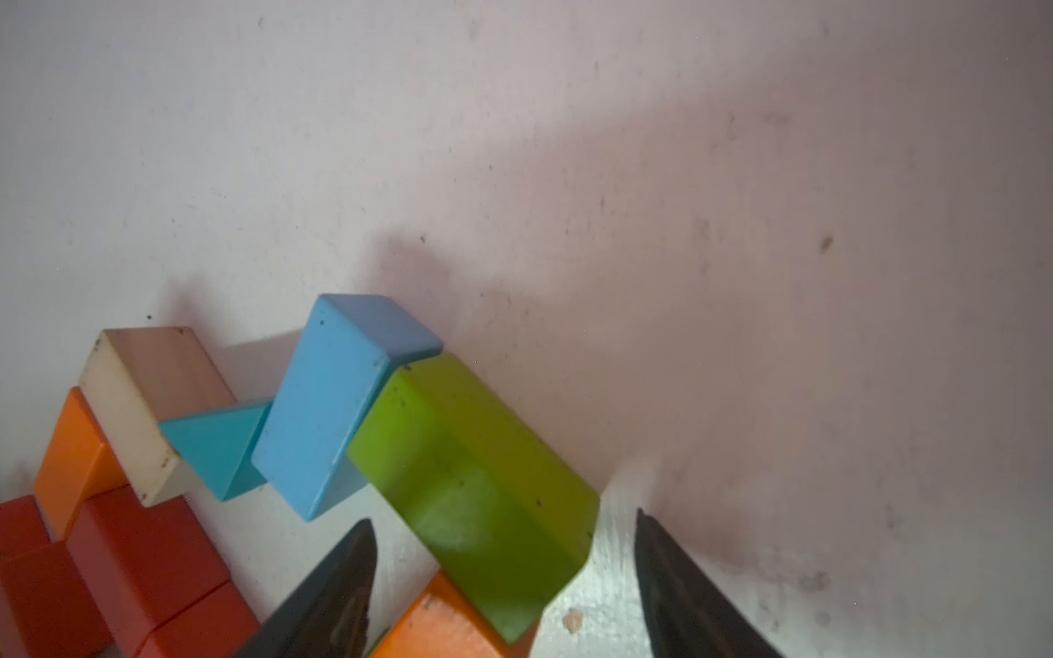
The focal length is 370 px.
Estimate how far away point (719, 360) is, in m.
0.096
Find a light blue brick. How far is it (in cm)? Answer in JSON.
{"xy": [325, 399], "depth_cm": 10.4}
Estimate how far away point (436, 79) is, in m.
0.117
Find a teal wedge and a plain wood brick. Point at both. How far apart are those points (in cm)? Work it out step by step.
Teal wedge: at (217, 444), depth ~ 11.9 cm
Plain wood brick: at (143, 399), depth ~ 13.0 cm
Gap in the image plane ~ 3.7 cm
Depth gap = 13.0 - 11.9 = 1.1 cm
Total distance = sqrt(gap in the image plane**2 + depth gap**2) = sqrt(3.7**2 + 1.1**2) = 3.9 cm
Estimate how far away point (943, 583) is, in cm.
8.4
